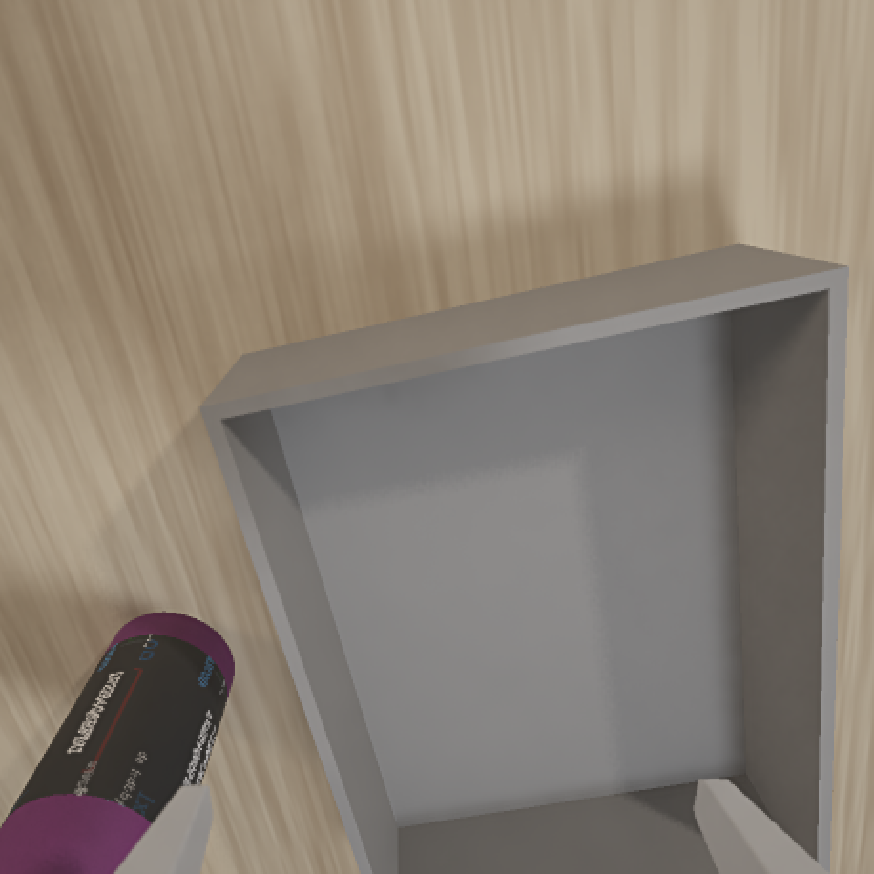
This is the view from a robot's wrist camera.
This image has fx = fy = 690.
Distance from the fingertips to the bin near x=558, y=575: 15.7 cm.
The forward offset of the spot at pixel x=201, y=529 from the gripper's fingertips along the tool axis is 14.5 cm.
Lining my fingers up with the bottle near x=109, y=768 takes a sideways move of 9.6 cm to the left.
Taken left-right from the claw, the spot at pixel x=239, y=666 is located 7.4 cm to the left.
In the gripper's forward direction, the gap from the tips to the bottle near x=109, y=768 measures 6.8 cm.
